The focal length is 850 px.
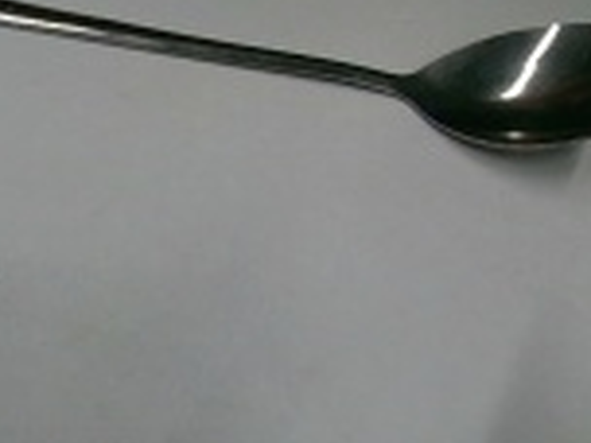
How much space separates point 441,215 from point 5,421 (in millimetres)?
89

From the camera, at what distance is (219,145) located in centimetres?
17.2

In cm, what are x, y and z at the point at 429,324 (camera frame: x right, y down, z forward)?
(2.4, 1.9, 15.1)

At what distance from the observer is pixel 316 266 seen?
0.511 ft

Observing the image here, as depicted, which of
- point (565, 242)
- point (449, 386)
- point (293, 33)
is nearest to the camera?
point (449, 386)

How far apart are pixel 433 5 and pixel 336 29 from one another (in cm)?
2.9

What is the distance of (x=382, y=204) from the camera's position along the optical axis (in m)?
0.168

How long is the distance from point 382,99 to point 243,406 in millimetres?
82

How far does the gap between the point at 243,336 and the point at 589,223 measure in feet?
0.255

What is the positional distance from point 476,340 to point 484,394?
0.011 m

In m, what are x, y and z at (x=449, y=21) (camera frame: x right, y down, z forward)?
(0.038, -0.049, 0.210)

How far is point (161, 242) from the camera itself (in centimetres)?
15.4

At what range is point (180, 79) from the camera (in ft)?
0.599

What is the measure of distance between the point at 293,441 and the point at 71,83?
9.0 cm

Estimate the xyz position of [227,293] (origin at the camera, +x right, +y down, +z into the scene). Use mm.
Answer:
(-12, 13, 149)

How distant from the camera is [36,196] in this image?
0.515ft

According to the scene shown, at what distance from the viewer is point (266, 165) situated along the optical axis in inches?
6.70

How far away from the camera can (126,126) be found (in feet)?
0.562

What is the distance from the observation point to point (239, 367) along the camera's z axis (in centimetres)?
14.0

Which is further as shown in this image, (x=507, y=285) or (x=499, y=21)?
(x=499, y=21)

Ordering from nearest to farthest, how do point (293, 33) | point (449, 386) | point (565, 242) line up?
point (449, 386)
point (565, 242)
point (293, 33)

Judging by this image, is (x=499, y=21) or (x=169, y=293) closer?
(x=169, y=293)
